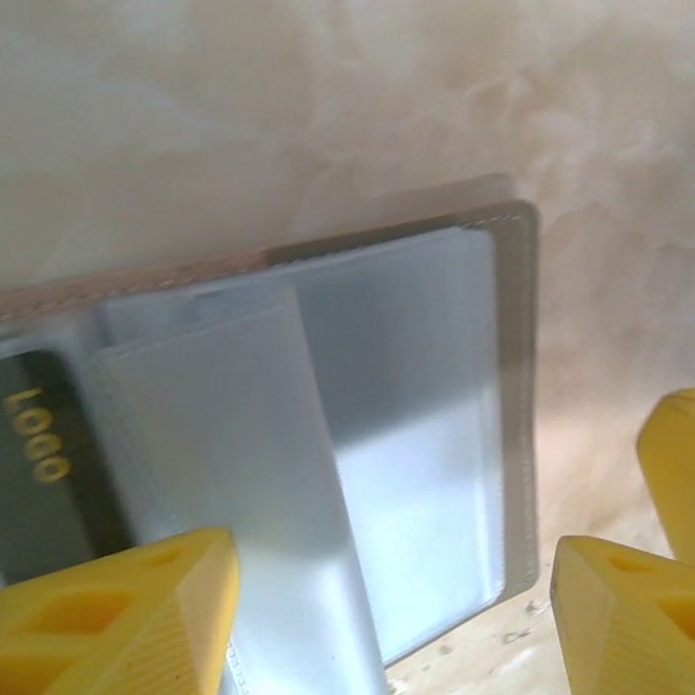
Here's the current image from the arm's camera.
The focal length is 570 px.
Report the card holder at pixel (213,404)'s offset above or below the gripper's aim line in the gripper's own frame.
up by 2.1 cm
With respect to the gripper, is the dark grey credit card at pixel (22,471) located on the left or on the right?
left
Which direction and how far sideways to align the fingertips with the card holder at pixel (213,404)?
left by 3.1 cm
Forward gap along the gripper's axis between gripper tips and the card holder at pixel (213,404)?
1.4 cm
